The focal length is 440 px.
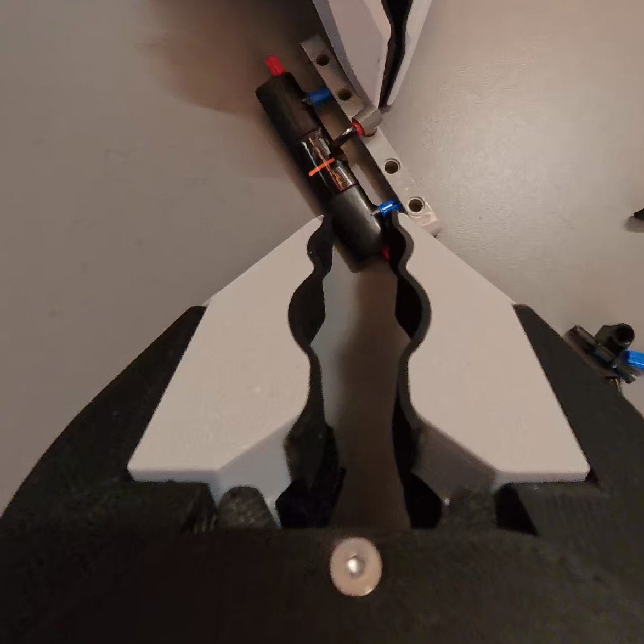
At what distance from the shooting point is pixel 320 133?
14.6 centimetres

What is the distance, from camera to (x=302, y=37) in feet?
0.52

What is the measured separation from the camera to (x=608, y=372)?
141 millimetres

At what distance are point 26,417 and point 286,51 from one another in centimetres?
15.6

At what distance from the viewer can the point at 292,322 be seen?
9.3 centimetres

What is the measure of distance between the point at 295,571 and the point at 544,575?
0.091 feet

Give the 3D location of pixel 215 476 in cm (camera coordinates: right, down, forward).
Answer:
(-1.4, 2.1, 6.8)

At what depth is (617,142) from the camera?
0.477 ft

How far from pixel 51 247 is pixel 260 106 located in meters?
0.09

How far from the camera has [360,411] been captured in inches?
5.92

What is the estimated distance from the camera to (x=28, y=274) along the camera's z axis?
0.16m

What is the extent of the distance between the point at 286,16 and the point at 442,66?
0.06 metres

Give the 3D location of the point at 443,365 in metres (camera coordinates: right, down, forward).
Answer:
(0.023, 0.007, 0.080)

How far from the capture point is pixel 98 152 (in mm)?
163

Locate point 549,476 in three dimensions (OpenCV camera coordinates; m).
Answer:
(0.033, 0.021, 0.064)

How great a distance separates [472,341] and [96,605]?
66 mm

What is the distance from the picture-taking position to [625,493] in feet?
0.20
